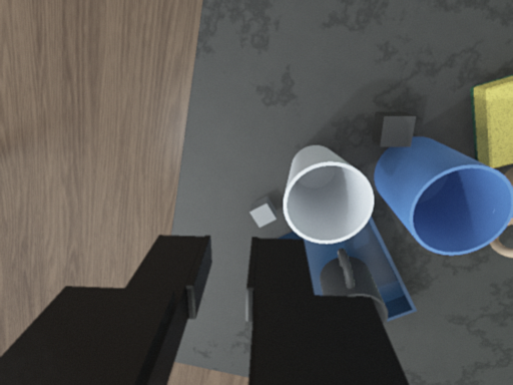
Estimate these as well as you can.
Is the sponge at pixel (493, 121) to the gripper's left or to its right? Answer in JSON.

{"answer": "right"}

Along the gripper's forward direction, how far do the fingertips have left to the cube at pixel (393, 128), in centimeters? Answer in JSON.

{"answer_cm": 27.0}

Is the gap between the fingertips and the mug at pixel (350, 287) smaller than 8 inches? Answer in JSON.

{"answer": false}

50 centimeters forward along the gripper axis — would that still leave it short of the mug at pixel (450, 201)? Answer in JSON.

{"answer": false}

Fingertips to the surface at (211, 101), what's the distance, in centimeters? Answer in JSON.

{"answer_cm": 31.3}

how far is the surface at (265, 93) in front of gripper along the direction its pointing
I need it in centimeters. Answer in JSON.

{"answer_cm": 30.6}

